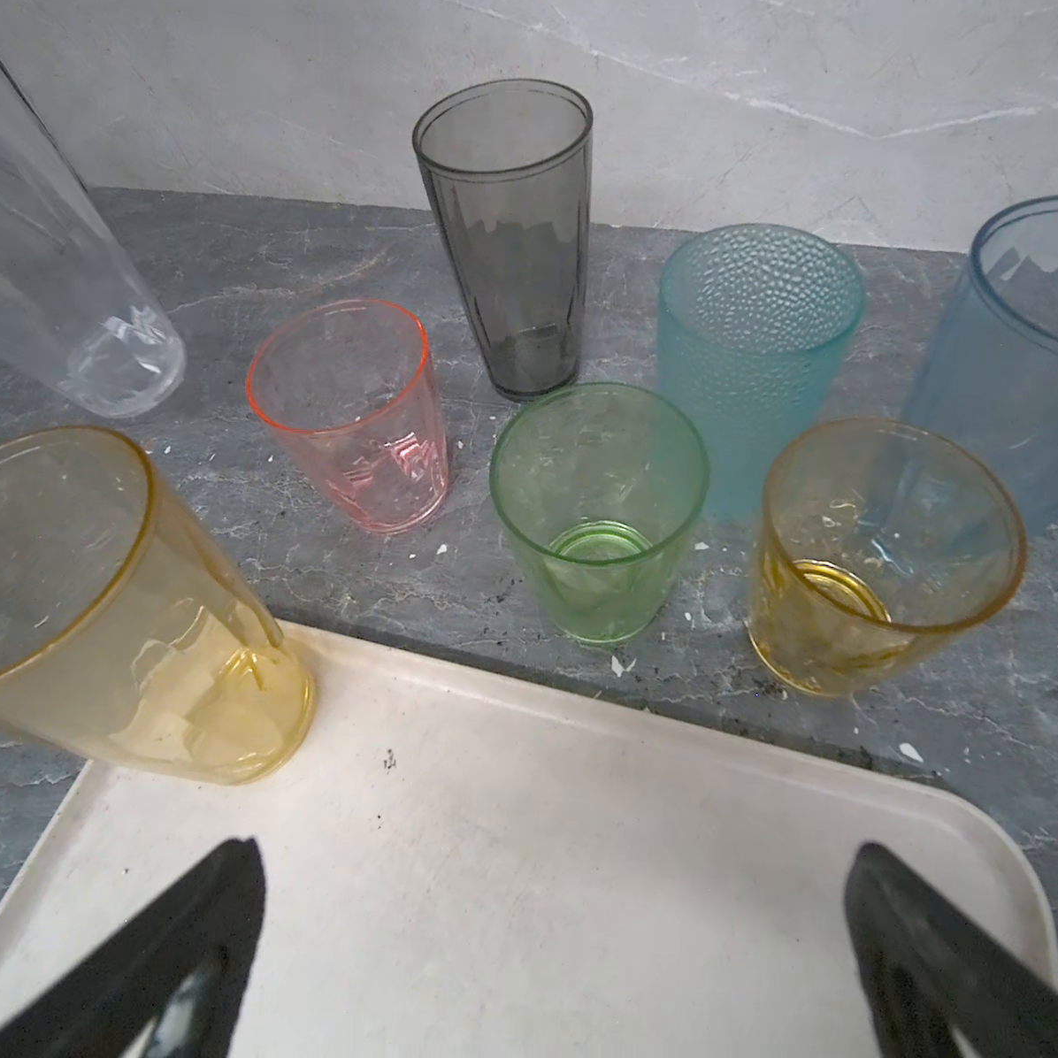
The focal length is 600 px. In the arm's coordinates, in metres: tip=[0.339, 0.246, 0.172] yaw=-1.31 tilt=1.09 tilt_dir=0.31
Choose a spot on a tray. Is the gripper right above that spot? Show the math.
Tray: at (557, 871)
Going straight down, the gripper lands at: (596, 935)
Gap right in the image: about -0.015 m
Gap up in the image: about 0.021 m
Image right, in the arm's axes = (cos(yaw), sin(yaw)) = (cos(-1.31), sin(-1.31)) = (0.258, -0.966)
Image up, in the arm's axes = (-sin(yaw), cos(yaw)) = (0.966, 0.258)
Move = gap right * image right + gap up * image up = -0.015 * (0.258, -0.966) + 0.021 * (0.966, 0.258) = (0.016, 0.020) m
Target = tip + move = (0.339, 0.246) + (0.016, 0.020) = (0.355, 0.266) m
Distance to move = sqrt(0.016^2 + 0.020^2) = 0.026 m
Lined up (within 0.02 m)? 0.026 >= 0.02, so no
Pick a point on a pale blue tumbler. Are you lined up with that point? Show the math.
Pale blue tumbler: at (734, 392)
Going straight down, the gripper lands at: (596, 935)
Gap right in the image: about 0.061 m
Gap up in the image: about 0.164 m
Image right, in the arm's axes = (cos(yaw), sin(yaw)) = (cos(-1.31), sin(-1.31)) = (0.258, -0.966)
Image up, in the arm's axes = (-sin(yaw), cos(yaw)) = (0.966, 0.258)
Move = gap right * image right + gap up * image up = 0.061 * (0.258, -0.966) + 0.164 * (0.966, 0.258) = (0.174, -0.017) m
Target = tip + move = (0.339, 0.246) + (0.174, -0.017) = (0.513, 0.229) m
Distance to move = sqrt(0.174^2 + (-0.017)^2) = 0.175 m
Lined up (within 0.02 m)? 0.175 >= 0.02, so no
